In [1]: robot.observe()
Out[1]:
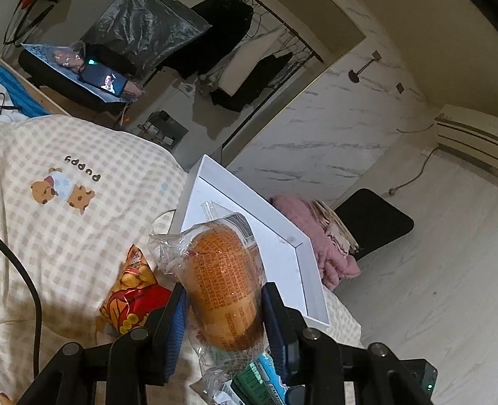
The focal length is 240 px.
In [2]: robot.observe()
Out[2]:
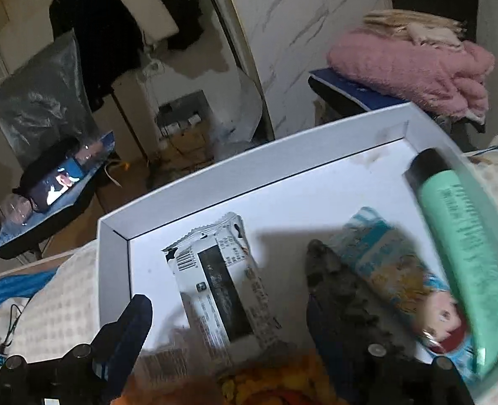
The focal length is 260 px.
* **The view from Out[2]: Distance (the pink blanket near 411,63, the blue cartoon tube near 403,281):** 481 mm
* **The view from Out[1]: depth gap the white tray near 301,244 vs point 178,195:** 159 mm
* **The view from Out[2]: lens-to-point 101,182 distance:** 633 mm
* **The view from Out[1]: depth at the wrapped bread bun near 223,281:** 97 mm
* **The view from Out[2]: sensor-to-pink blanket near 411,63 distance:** 383 mm
